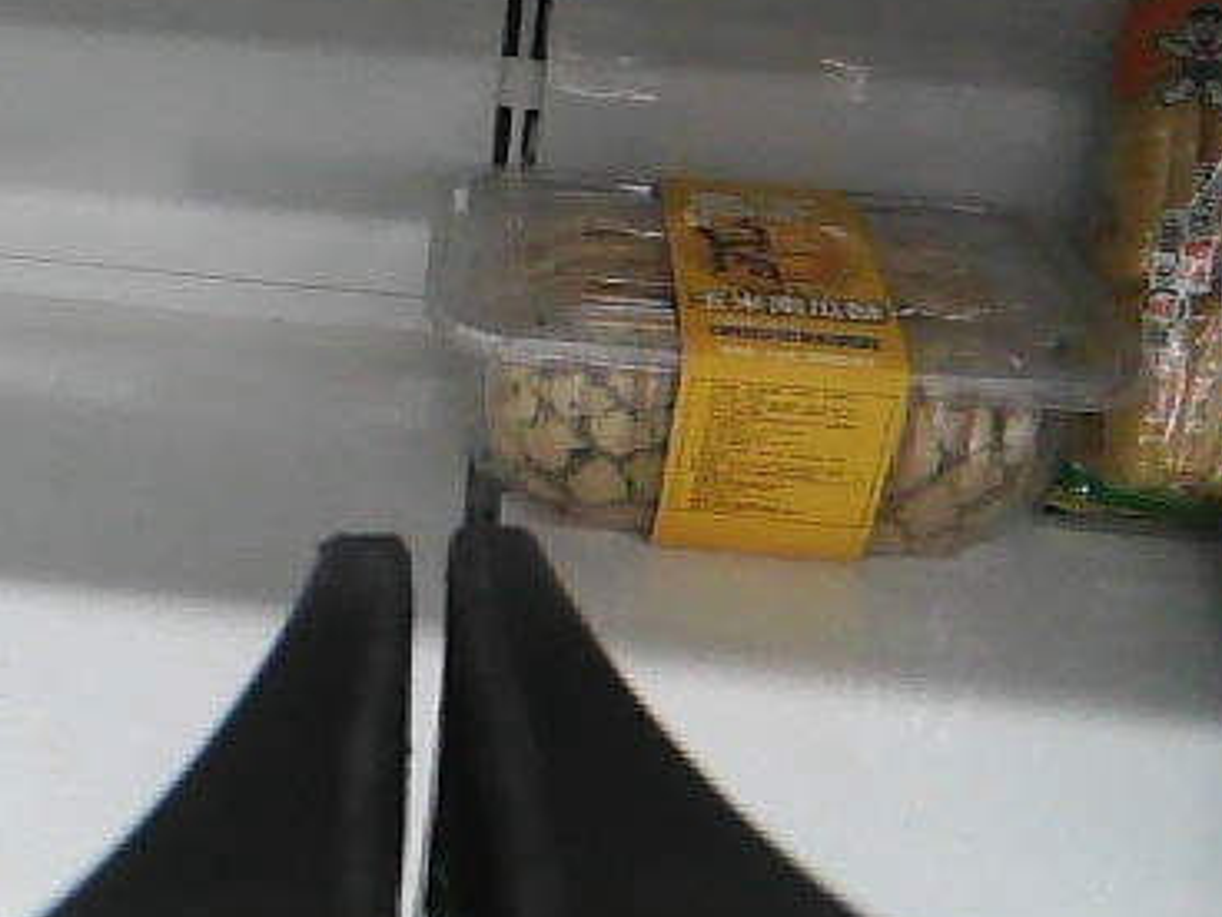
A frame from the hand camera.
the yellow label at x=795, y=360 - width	7.1 centimetres.
